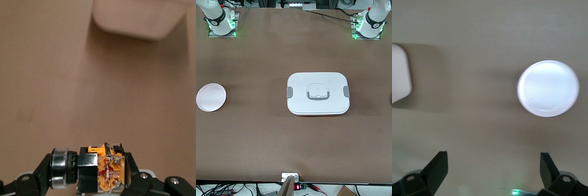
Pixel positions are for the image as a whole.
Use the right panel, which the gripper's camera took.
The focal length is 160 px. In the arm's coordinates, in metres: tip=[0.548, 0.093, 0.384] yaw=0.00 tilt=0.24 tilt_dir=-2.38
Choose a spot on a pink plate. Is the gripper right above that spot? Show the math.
Pink plate: pixel (548, 88)
Going straight down, the gripper lands at: (521, 85)
Offset right in the picture ≈ 0.088 m
Offset up in the picture ≈ -0.008 m
Picture right, in the arm's axes = (cos(yaw), sin(yaw)) = (cos(0.00), sin(0.00)) = (1.000, 0.000)
Picture up, in the arm's axes = (-sin(yaw), cos(yaw)) = (0.000, 1.000)
Move = offset right × picture right + offset up × picture up = 0.088 × (1.000, 0.000) + (-0.008) × (0.000, 1.000) = (0.088, -0.008) m
Goal = tip + move = (0.548, 0.093) + (0.088, -0.008) = (0.636, 0.085) m
Distance to move = √(0.088² + (-0.008)²) = 0.088 m
Lined up (within 0.02 m)? 0.088 ≥ 0.02, so no
